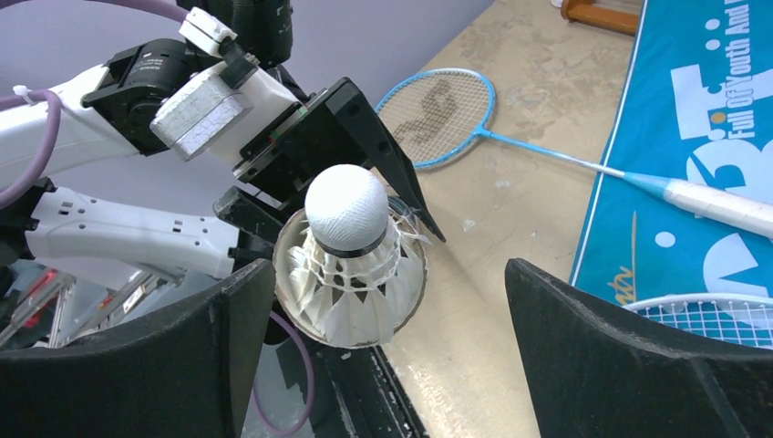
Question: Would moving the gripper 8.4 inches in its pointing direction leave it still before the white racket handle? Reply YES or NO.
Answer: NO

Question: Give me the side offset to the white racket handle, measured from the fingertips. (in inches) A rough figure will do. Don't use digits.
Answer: Right: eleven inches

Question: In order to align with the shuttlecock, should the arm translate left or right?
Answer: Left

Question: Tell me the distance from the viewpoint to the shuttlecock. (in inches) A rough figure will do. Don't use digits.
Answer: Five inches

